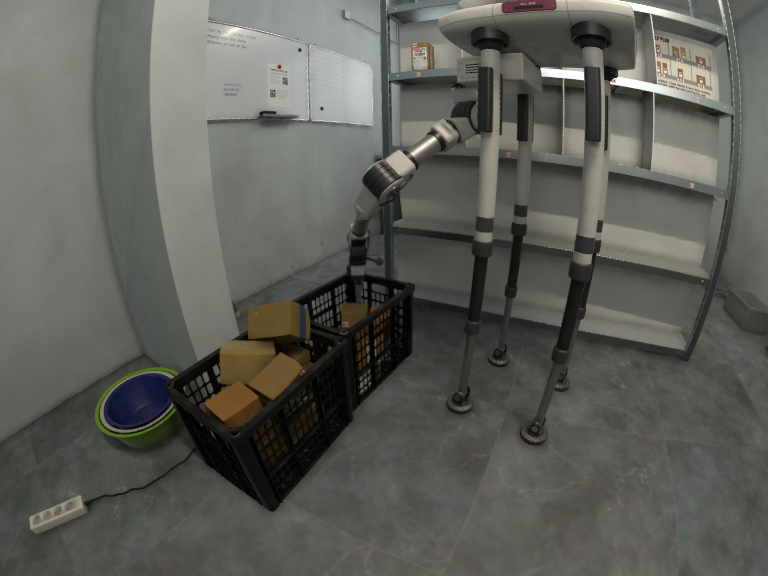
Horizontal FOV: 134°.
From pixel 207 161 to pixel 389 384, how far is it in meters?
1.004

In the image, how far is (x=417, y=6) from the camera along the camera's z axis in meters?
1.160

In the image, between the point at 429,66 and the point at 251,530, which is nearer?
the point at 251,530

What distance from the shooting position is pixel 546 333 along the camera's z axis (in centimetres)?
149.2

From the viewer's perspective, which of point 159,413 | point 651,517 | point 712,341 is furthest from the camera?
point 712,341

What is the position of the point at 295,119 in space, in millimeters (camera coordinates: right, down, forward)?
(-599, -1141, 1969)

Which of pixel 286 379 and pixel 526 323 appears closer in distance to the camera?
pixel 286 379

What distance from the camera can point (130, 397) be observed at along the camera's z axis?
958 mm

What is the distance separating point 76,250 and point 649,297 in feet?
8.880

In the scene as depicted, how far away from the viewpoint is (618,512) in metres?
0.593

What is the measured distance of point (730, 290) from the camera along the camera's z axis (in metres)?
1.461

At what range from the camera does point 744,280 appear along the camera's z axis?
5.480ft

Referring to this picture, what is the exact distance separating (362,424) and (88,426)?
3.684 ft

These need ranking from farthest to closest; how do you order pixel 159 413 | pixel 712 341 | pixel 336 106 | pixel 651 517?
pixel 336 106
pixel 712 341
pixel 159 413
pixel 651 517

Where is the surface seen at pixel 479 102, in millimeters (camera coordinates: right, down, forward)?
(231, -448, 684)

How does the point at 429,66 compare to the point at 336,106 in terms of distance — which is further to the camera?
the point at 336,106

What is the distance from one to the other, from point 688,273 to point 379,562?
162.9 centimetres

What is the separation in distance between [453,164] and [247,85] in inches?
50.60

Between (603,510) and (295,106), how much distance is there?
8.452 feet

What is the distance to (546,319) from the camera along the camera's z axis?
59.29 inches

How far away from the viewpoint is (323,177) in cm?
239.8

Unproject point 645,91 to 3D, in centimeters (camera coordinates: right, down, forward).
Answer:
(116.7, -87.7, 94.6)

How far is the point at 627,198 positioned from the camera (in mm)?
1224
